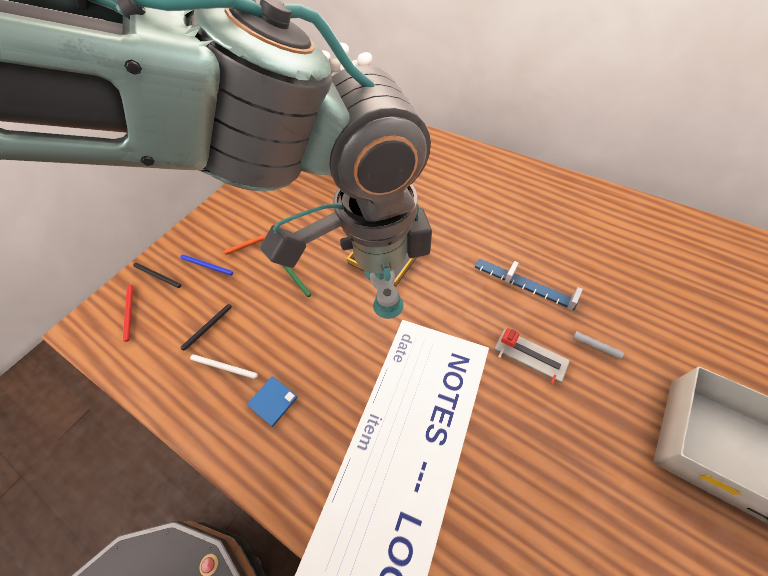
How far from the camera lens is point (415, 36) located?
1.48m

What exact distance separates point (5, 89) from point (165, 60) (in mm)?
65

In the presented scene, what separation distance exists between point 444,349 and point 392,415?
162mm

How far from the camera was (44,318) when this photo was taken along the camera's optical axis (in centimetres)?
162.1

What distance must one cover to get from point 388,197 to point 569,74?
138.0cm

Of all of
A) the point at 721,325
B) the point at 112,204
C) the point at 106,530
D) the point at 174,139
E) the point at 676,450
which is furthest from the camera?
the point at 112,204

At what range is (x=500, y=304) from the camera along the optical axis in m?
0.78

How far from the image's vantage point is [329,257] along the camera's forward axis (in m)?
0.88

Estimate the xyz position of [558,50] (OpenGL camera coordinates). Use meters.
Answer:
(0.585, 0.797, -1.256)

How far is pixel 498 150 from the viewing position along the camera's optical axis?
1.06 m

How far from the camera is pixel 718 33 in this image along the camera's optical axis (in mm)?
1025

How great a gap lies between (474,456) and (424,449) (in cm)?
8.3

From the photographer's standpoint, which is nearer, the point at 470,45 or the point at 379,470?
the point at 379,470

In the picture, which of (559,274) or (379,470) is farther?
(559,274)

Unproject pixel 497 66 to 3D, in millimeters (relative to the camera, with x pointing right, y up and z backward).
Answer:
(424, 828, -1399)

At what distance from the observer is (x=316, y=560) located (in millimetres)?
557

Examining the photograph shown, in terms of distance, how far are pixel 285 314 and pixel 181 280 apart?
27.5 centimetres

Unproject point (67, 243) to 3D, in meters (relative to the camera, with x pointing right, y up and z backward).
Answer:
(-1.331, 0.187, -1.574)

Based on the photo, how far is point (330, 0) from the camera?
5.132 feet

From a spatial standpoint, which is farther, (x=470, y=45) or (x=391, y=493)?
(x=470, y=45)

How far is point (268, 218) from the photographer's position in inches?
37.67

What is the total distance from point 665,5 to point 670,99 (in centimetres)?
27.1

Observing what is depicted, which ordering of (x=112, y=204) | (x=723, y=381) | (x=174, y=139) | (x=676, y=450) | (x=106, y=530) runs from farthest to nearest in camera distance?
1. (x=112, y=204)
2. (x=106, y=530)
3. (x=723, y=381)
4. (x=676, y=450)
5. (x=174, y=139)
